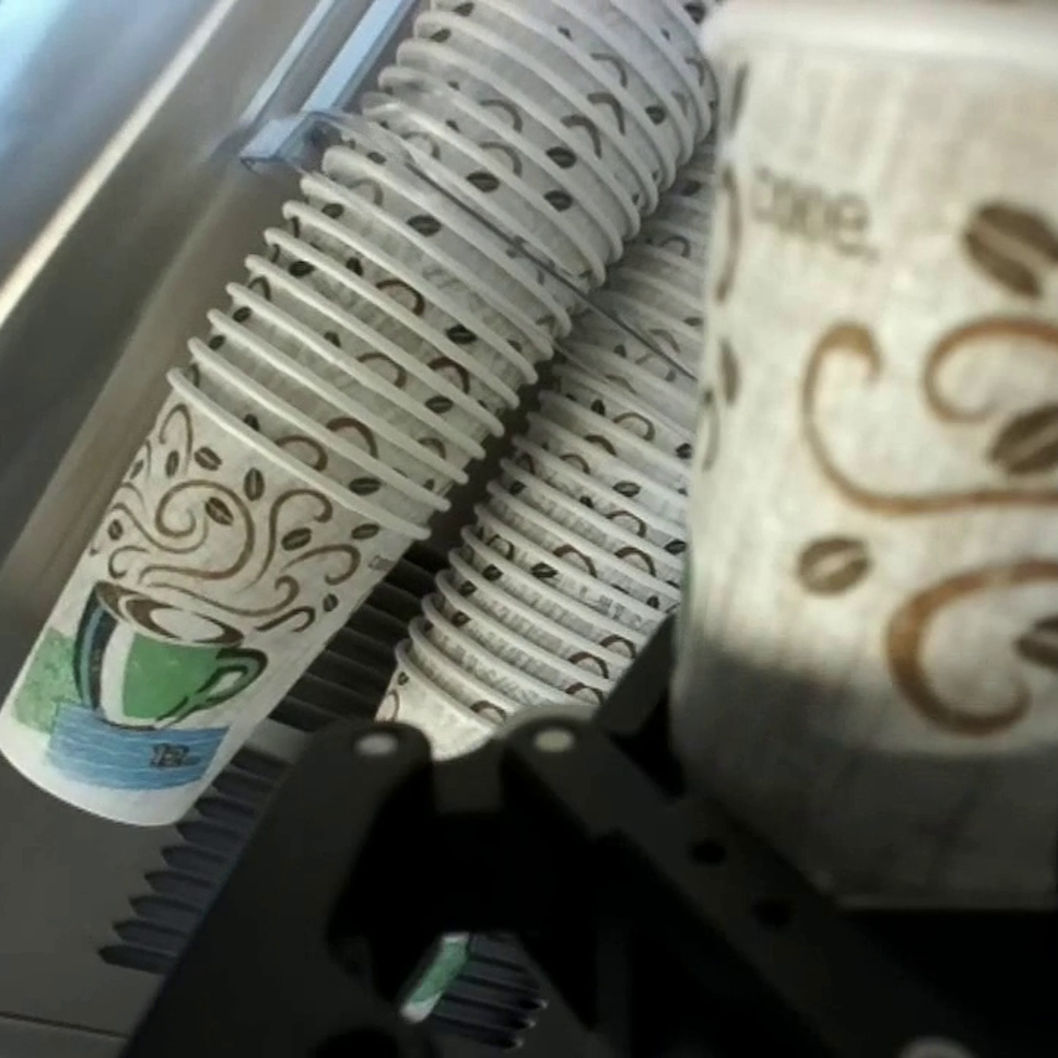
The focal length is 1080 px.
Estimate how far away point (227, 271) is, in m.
0.400
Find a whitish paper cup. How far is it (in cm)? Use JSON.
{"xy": [235, 560], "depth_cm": 28.9}
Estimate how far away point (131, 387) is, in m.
0.407
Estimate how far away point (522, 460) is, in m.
0.363
